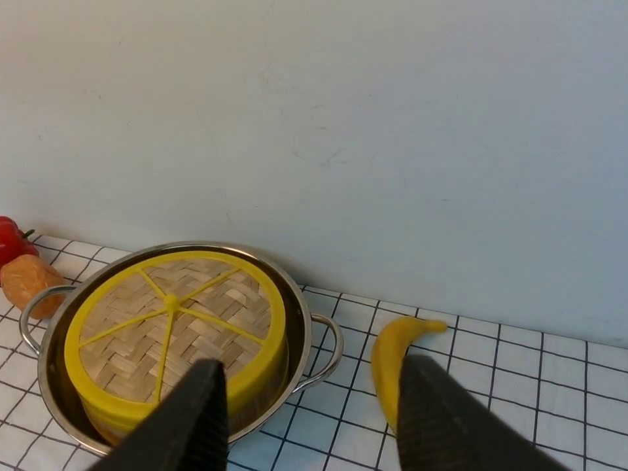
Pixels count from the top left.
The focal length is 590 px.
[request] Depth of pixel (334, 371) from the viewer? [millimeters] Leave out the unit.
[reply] 671
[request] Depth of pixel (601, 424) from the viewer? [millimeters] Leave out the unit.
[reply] 618
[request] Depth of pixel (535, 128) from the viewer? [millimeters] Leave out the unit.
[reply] 541
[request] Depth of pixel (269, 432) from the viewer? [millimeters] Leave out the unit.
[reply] 613
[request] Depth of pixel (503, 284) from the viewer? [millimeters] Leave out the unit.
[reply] 674
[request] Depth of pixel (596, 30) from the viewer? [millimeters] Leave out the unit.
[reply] 474
